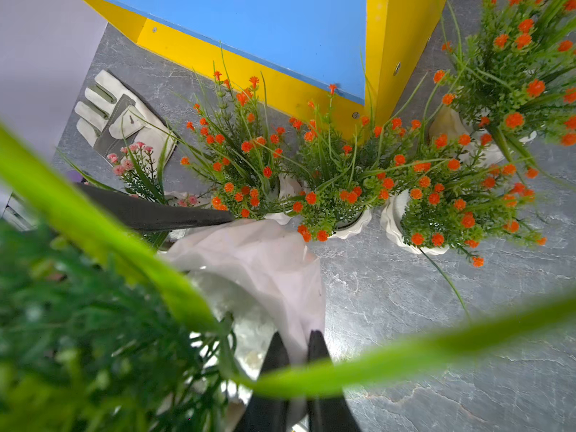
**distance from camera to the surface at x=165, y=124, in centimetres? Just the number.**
44.8

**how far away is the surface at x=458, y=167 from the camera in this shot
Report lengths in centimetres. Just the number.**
18.2

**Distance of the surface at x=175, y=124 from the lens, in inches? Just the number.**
17.4

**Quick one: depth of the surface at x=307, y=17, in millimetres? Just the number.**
227

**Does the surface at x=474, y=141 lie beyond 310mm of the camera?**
No

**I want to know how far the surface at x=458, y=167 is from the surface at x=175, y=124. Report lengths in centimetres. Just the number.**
44.2

